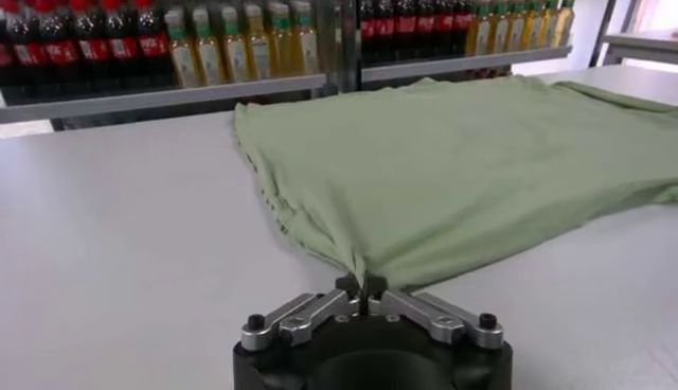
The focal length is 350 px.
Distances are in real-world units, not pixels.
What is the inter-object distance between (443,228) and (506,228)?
0.163 ft

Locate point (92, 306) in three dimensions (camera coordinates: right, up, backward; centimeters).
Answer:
(-16.1, -6.9, -22.6)

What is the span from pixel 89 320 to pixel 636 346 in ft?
1.053

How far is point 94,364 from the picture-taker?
193 millimetres

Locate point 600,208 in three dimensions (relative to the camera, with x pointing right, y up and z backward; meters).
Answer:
(0.212, -0.006, -0.282)

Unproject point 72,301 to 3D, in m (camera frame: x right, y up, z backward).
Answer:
(-0.177, -0.067, -0.230)

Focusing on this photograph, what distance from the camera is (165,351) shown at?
19.8cm

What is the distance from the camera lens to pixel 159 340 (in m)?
0.204

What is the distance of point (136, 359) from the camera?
194 mm

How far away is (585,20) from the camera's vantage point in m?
1.983

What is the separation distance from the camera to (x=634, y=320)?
0.667ft

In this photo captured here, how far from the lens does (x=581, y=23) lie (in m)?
1.996

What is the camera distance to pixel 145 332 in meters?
0.209

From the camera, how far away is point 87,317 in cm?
21.9
